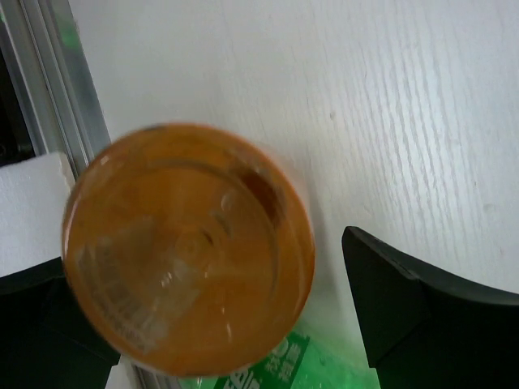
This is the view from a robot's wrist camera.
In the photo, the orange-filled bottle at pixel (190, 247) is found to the left of the gripper.
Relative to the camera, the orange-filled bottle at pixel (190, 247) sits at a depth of 3 inches.
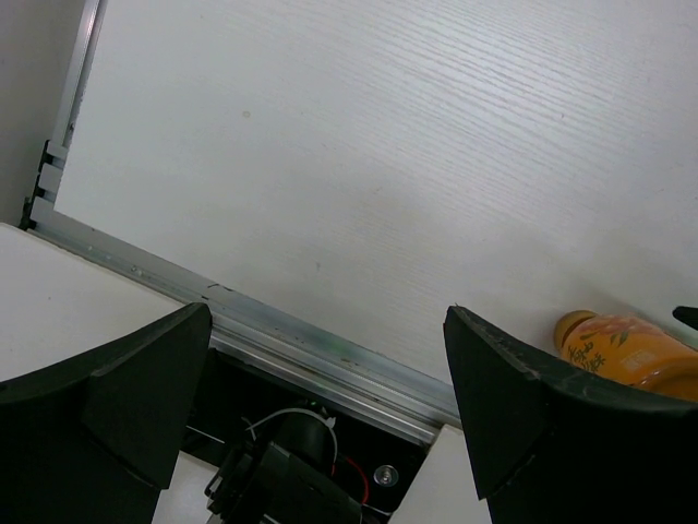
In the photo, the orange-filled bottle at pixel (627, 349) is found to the right of the gripper.
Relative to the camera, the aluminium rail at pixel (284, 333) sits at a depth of 14 inches.
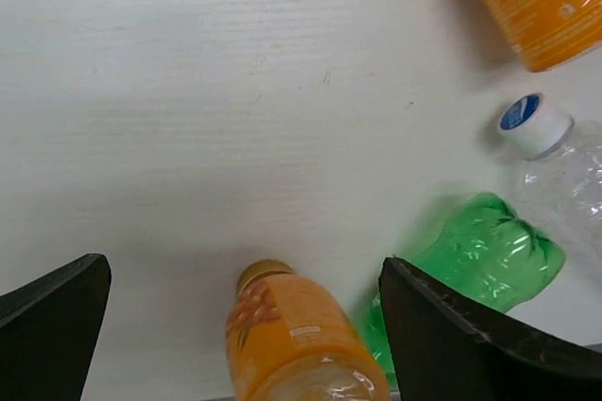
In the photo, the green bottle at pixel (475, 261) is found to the right of the gripper.
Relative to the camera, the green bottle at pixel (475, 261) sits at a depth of 10 inches.
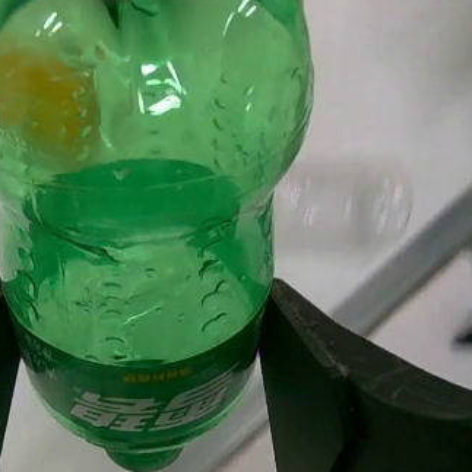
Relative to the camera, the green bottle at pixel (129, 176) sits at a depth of 4 inches.
